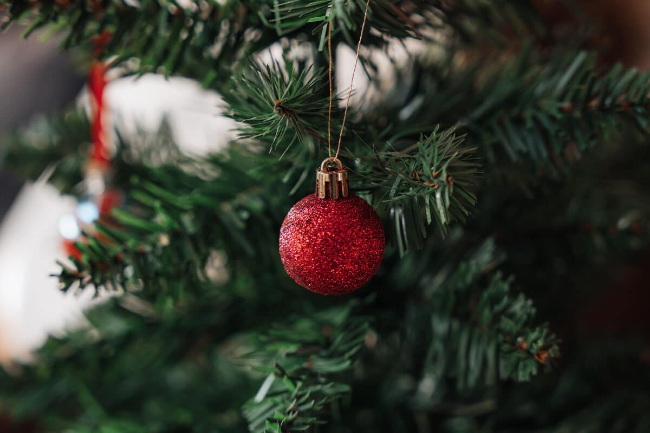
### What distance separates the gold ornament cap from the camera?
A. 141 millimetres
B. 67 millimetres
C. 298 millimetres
C. 298 millimetres

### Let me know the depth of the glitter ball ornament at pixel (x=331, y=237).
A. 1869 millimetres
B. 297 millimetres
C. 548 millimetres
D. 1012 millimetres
B. 297 millimetres

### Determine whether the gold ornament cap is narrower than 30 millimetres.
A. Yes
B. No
A. Yes

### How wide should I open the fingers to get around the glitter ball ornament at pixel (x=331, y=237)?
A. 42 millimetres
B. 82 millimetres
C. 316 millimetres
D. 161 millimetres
A. 42 millimetres

